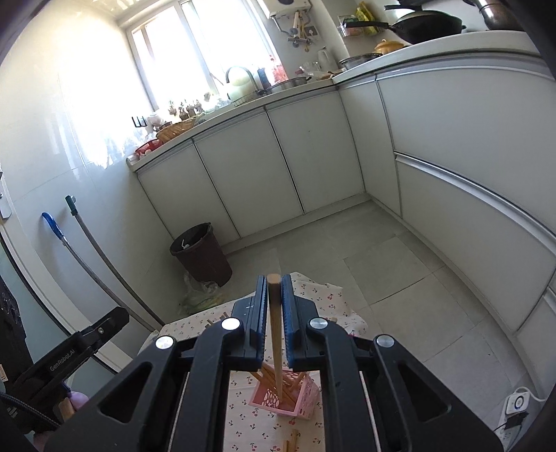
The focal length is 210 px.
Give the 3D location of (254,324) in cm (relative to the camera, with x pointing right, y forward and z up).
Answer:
(-0.8, 7.9, -3.7)

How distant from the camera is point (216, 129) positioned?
38.11 inches

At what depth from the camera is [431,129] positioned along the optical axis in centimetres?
45.1

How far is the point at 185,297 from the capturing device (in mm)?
1056

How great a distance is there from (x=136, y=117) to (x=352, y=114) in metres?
1.387

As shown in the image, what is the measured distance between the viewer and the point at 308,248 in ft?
3.638

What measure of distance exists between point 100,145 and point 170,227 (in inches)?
25.73

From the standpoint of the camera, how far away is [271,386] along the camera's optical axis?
0.263 metres

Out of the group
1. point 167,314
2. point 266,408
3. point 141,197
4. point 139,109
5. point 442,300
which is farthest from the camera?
point 139,109

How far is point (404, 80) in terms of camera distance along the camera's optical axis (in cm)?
44.0

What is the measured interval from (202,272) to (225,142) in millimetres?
664

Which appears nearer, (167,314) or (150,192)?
(167,314)

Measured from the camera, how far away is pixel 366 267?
84.4 centimetres

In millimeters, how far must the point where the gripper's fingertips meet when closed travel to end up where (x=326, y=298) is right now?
434

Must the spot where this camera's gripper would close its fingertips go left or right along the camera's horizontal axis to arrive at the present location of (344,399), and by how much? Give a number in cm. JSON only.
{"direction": "right", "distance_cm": 1.7}

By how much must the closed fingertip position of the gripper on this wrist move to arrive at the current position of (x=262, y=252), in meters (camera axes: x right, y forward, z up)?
(-0.070, 1.110, -0.096)

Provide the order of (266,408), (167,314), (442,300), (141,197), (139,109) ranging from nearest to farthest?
(266,408), (442,300), (167,314), (141,197), (139,109)

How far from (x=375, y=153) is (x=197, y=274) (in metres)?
1.061

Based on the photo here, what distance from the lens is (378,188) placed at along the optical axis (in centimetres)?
101.5

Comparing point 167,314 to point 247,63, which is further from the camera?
point 247,63

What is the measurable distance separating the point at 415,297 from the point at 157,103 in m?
2.096

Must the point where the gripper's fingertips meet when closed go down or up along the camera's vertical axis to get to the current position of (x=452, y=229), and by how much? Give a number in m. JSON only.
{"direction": "up", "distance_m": 0.036}

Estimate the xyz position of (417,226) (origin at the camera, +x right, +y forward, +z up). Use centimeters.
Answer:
(59.9, 75.2, 1.2)

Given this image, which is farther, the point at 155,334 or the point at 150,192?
the point at 150,192

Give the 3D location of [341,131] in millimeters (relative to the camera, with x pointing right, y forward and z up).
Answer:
(359, 1027, 524)

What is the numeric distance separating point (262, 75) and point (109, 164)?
1164 mm

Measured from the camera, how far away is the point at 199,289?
103.5 centimetres
